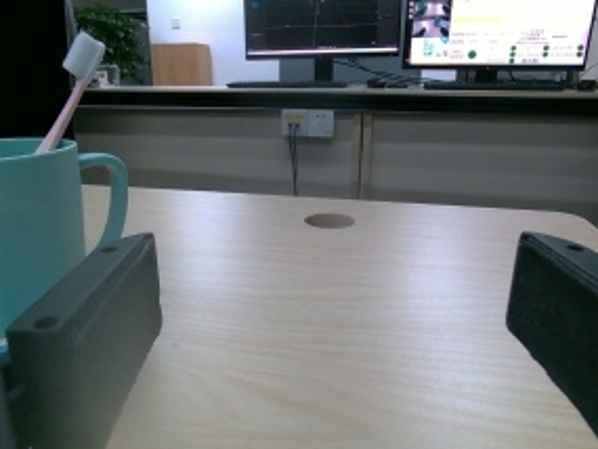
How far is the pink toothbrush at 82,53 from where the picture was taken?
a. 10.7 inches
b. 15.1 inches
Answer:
a
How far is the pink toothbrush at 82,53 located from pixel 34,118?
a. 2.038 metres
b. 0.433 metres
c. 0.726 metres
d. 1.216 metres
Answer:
d
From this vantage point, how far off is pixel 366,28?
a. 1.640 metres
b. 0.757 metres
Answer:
a
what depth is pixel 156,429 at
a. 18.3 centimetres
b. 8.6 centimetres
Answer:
a
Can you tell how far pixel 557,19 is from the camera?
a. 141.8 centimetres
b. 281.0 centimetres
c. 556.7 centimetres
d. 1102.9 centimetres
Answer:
a
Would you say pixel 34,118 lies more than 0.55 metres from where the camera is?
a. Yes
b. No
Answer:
a
